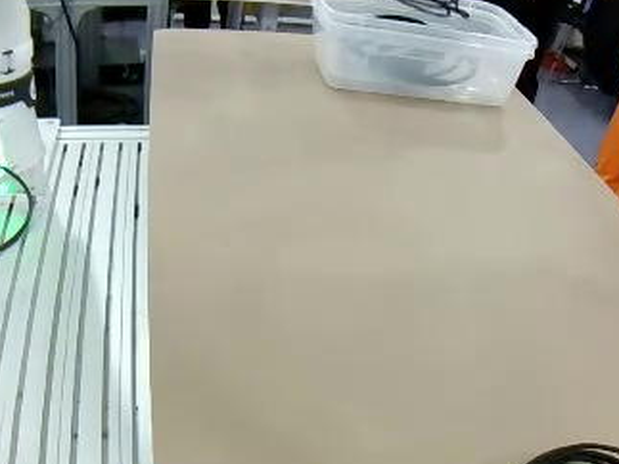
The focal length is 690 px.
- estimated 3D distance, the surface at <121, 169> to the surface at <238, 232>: 430 mm
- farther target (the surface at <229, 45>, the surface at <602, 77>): the surface at <602, 77>
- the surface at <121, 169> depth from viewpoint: 1030 mm
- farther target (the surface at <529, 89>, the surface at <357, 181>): the surface at <529, 89>
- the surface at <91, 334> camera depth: 735 mm
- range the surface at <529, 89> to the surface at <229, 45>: 1471 mm
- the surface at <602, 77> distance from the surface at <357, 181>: 3540 mm
